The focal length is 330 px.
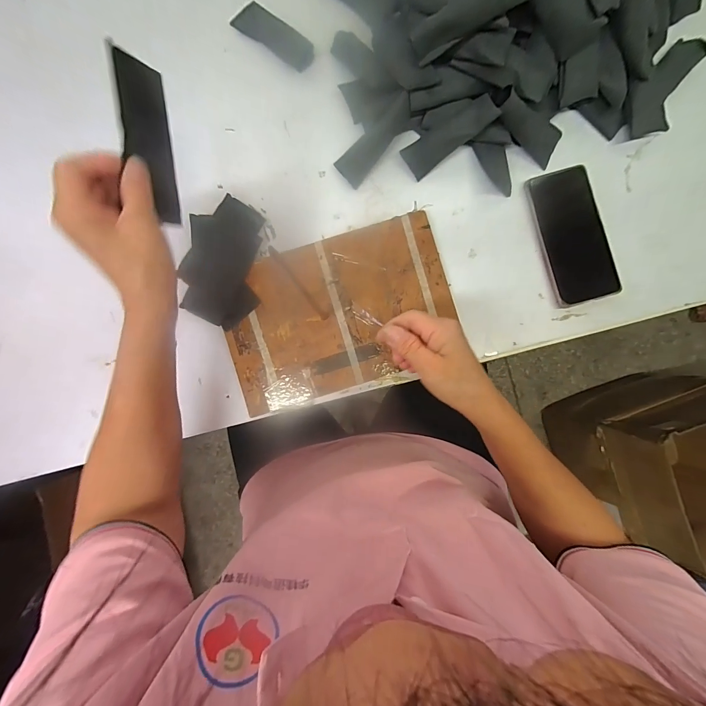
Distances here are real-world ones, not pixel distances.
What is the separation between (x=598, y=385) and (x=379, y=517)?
1.242 m

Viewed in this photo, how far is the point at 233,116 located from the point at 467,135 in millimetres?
284

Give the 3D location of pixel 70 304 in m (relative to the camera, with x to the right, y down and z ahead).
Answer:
(-0.431, -0.074, 0.506)

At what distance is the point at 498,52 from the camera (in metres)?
0.326

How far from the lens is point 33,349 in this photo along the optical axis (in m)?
0.462

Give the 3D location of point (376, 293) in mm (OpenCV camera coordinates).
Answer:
(28, -72, 398)

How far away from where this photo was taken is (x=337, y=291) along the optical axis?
0.398 metres

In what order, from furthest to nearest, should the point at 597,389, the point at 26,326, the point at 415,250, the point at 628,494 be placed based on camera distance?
the point at 597,389
the point at 628,494
the point at 26,326
the point at 415,250

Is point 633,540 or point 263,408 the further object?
point 633,540

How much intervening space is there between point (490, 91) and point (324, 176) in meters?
0.204

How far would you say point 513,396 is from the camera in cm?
120.3

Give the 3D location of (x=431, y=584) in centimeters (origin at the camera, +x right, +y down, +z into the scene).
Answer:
(5.2, 15.4, 22.0)

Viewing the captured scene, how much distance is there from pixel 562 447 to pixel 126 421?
122.4 cm

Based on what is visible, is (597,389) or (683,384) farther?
(597,389)

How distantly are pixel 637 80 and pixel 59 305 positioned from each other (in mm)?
811

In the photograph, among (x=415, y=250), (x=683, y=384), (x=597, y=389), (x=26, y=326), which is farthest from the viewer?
(x=597, y=389)

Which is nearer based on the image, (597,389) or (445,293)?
(445,293)

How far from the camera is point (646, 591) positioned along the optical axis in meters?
0.228

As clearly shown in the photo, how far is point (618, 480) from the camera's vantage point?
893 mm

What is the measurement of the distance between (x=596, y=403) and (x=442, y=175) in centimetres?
101.1

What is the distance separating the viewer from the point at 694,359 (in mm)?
1211

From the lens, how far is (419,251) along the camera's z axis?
0.398 metres

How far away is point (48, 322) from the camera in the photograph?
47.6 cm
